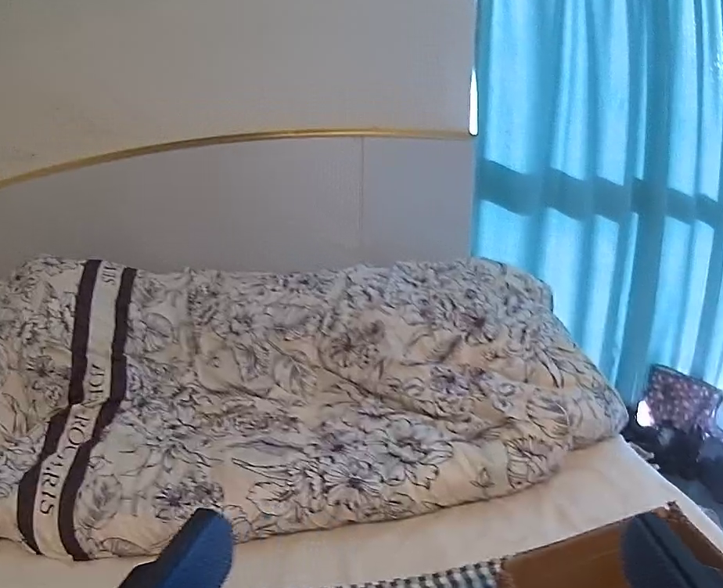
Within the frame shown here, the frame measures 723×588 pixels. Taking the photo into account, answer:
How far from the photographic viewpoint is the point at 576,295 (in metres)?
1.61

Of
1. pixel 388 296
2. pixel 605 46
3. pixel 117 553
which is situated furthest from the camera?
pixel 605 46

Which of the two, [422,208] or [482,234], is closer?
[422,208]

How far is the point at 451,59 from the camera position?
51.08 inches

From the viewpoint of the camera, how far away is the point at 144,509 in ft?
2.01

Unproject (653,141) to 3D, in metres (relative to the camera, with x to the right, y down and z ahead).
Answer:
(1.069, -0.632, 1.531)

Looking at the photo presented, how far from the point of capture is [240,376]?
35.43 inches

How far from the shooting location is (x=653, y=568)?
76mm

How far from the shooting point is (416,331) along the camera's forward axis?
2.964 ft

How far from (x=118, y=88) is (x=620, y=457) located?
60.41 inches

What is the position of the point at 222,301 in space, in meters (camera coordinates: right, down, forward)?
(-0.307, 0.010, 1.041)

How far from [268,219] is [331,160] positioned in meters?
0.24

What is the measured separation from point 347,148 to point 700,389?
177.3 centimetres

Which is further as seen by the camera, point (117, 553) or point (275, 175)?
point (275, 175)

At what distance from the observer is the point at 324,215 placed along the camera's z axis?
1.35 m

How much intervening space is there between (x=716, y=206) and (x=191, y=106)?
1.98 meters

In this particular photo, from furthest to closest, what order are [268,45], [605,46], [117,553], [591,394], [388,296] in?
[605,46], [268,45], [388,296], [591,394], [117,553]

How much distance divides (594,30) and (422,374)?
1378 millimetres

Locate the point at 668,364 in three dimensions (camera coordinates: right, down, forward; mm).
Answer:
(1397, 278, 1870)

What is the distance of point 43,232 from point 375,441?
1.17m

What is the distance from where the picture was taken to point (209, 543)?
95 millimetres

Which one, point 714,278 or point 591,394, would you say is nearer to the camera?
point 591,394

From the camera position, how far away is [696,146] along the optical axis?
153.8 centimetres
